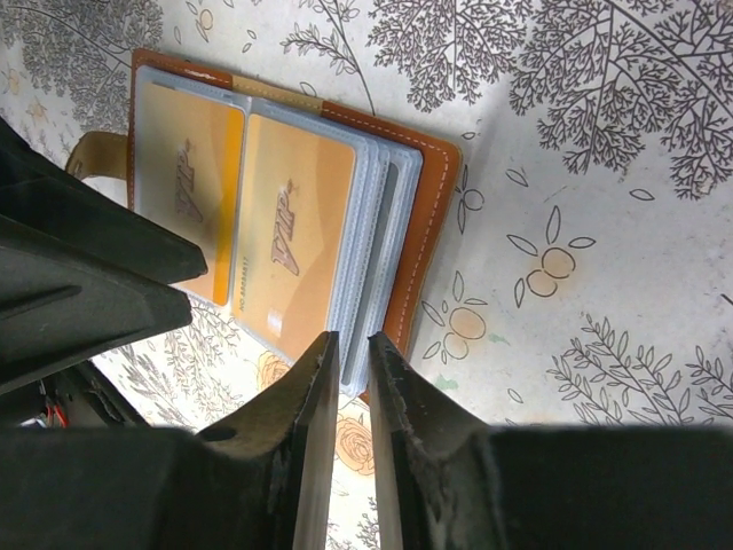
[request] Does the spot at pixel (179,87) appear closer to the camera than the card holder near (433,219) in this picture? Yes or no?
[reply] No
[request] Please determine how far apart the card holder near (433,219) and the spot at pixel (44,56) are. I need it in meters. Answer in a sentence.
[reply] In the real scene, the card holder near (433,219) and the spot at pixel (44,56) are separated by 0.251 meters, point to point.
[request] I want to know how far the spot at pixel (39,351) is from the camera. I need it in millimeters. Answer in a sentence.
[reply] The z-distance from the camera to the spot at pixel (39,351) is 161 millimeters.
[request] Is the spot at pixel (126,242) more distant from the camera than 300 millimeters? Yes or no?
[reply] No
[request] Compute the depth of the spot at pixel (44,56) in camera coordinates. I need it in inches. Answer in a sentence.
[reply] From the viewpoint of this photo, the spot at pixel (44,56) is 10.6 inches away.
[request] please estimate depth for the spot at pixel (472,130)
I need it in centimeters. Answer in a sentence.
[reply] From the viewpoint of this photo, the spot at pixel (472,130) is 14.9 centimeters away.
